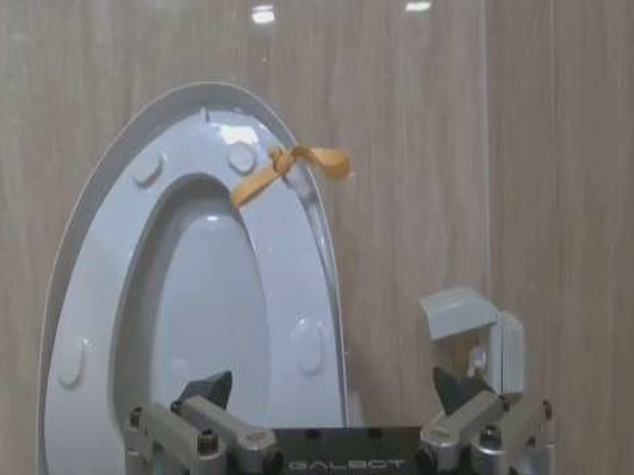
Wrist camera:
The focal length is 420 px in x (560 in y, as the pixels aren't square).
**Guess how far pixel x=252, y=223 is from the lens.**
543 millimetres.

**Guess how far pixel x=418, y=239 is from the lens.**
857 millimetres.

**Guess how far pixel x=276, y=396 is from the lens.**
492 millimetres.

